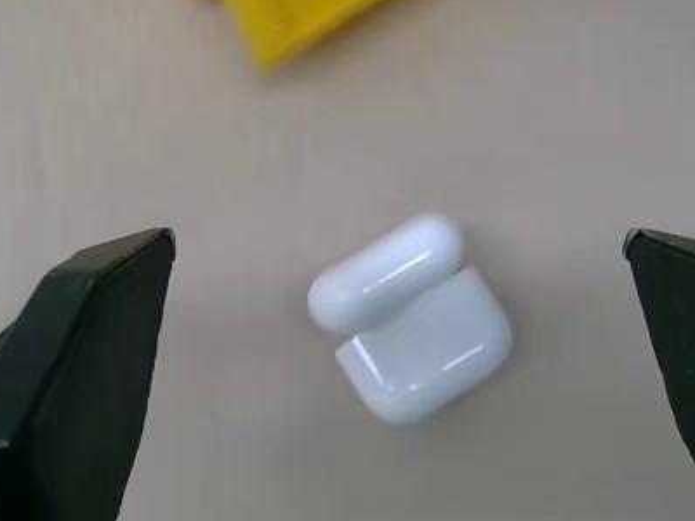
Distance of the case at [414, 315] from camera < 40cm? yes
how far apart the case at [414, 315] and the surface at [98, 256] Roughly 12.1cm in a straight line.
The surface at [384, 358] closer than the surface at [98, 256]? no
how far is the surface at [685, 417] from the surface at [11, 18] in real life Close to 25.7cm.
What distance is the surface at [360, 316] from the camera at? I'd say 18.8cm.
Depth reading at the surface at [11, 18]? 24.7cm, roughly.
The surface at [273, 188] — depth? It's roughly 22.3cm from the lens.
